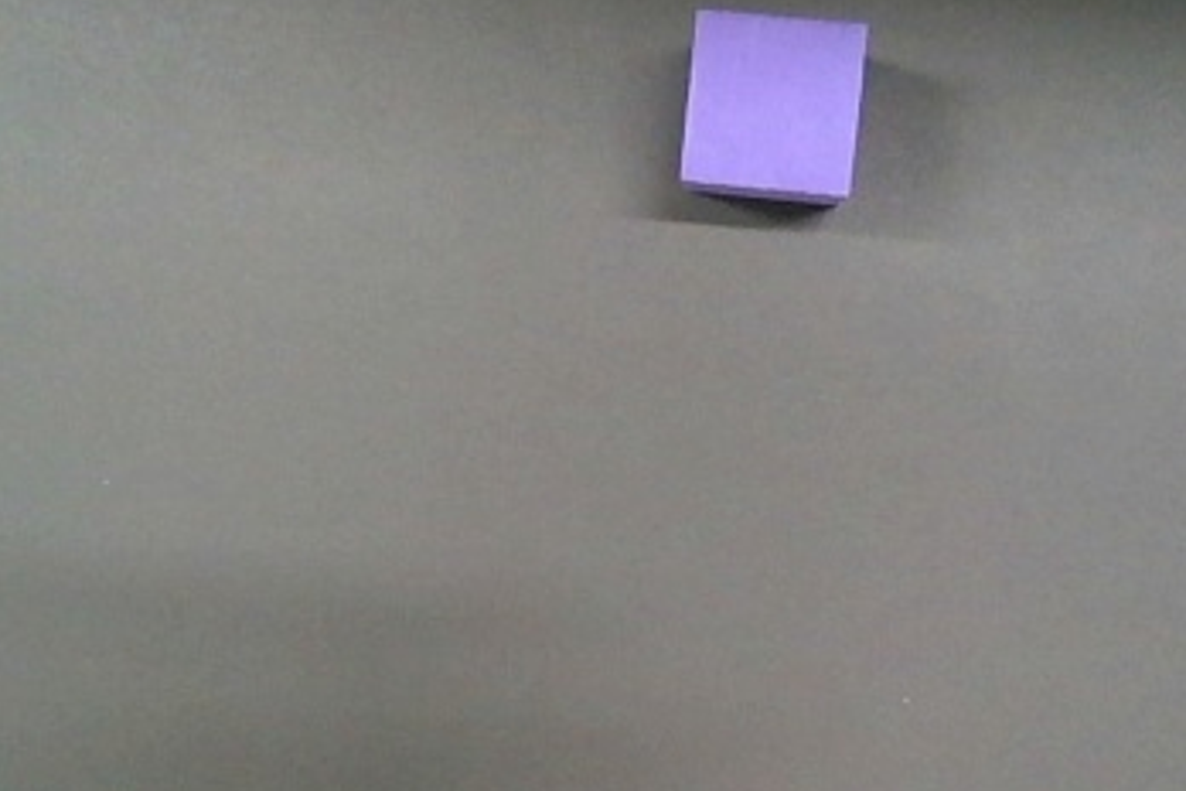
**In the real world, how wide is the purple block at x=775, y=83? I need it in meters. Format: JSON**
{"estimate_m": 0.059}

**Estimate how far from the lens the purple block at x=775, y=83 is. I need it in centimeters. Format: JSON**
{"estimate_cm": 46.6}

